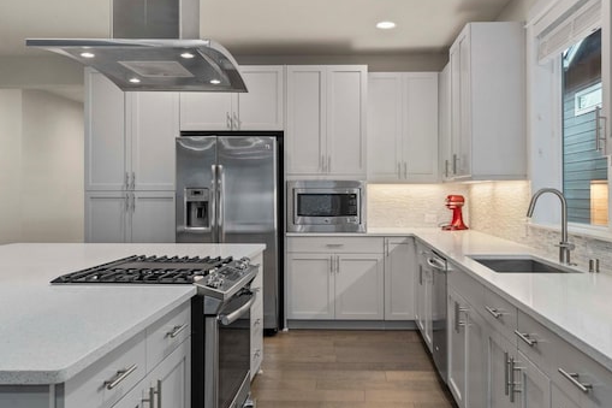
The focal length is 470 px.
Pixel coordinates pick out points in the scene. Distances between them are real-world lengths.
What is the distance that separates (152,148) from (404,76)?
2538mm

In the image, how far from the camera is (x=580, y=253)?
7.85 ft

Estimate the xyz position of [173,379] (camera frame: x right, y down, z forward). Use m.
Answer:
(-0.46, 0.62, 1.72)

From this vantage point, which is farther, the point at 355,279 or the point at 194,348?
the point at 355,279

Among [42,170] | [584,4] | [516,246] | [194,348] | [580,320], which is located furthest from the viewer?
[42,170]

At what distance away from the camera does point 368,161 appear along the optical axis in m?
4.67

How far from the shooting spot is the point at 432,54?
4.77 meters

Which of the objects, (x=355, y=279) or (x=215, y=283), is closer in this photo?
(x=215, y=283)

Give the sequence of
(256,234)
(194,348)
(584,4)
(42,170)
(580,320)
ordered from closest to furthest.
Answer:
(580,320), (194,348), (584,4), (256,234), (42,170)

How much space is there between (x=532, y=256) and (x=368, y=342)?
1828mm

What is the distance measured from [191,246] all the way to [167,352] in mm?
1506

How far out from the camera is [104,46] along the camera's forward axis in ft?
6.25

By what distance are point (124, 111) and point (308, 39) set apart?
186 centimetres

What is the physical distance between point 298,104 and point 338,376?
96.1 inches

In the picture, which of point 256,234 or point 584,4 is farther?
point 256,234

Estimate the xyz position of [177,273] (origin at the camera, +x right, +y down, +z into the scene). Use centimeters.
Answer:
(-54, 29, 206)

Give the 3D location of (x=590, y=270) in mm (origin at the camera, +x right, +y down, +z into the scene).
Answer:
(1287, 299, 2060)

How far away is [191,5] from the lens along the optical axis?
7.16 ft

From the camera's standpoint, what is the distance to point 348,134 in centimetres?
443

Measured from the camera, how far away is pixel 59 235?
23.5 feet

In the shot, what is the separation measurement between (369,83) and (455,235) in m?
1.73

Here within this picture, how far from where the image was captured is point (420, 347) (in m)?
3.88

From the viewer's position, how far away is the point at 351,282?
172 inches
